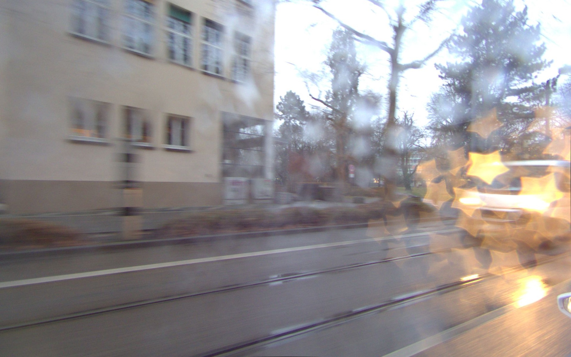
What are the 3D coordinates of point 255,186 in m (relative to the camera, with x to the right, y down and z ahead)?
(-1.78, 0.29, 16.17)

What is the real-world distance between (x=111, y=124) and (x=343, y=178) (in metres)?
25.2

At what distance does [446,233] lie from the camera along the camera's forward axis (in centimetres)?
822

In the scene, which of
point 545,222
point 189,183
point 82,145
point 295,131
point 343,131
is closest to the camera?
point 545,222

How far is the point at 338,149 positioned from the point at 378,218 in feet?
78.8

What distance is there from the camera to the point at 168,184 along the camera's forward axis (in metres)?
13.3

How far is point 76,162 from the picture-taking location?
11.0 meters

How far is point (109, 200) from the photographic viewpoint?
11.7 metres

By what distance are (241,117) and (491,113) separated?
1167 inches

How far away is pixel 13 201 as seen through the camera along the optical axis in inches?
386

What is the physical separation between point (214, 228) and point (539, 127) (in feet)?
111

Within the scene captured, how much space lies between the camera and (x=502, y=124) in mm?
32657

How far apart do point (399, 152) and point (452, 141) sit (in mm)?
25047

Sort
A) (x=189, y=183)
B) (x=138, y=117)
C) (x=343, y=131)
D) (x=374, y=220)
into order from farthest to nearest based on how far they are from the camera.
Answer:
(x=343, y=131), (x=189, y=183), (x=138, y=117), (x=374, y=220)

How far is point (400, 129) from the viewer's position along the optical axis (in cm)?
1140

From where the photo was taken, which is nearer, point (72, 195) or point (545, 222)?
point (545, 222)

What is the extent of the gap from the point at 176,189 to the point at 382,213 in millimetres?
9109

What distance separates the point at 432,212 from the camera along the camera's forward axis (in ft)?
40.8

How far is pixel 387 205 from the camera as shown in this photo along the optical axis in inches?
439

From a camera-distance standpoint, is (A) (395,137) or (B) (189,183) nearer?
(A) (395,137)

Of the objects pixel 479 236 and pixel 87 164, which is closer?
pixel 479 236

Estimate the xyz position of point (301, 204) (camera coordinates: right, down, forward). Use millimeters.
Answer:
(459, 764, 9599)

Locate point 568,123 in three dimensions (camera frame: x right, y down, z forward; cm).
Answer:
(2277, -446, 2376)
